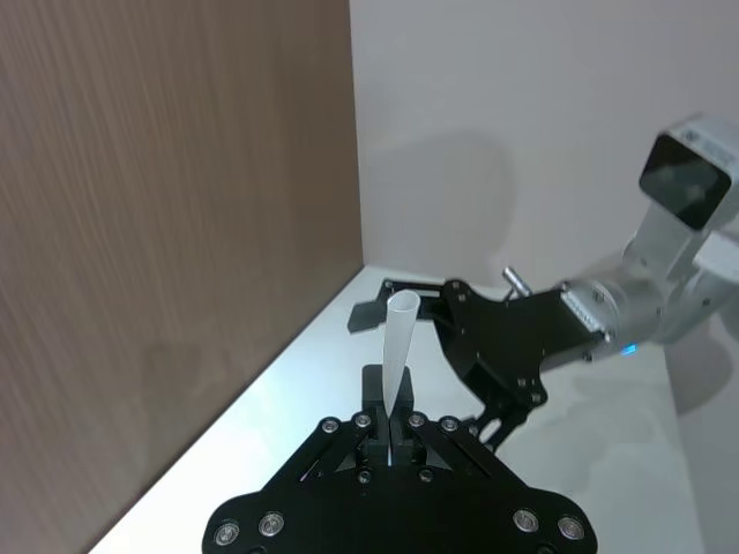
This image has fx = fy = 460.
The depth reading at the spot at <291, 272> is 64.1 cm.
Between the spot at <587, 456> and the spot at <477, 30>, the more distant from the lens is the spot at <477, 30>.
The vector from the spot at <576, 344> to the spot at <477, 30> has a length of 45.2 cm.
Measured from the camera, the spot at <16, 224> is 30.3 cm away.
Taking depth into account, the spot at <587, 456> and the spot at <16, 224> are 54.5 cm apart.
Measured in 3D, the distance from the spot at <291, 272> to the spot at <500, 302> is 41.3 cm.
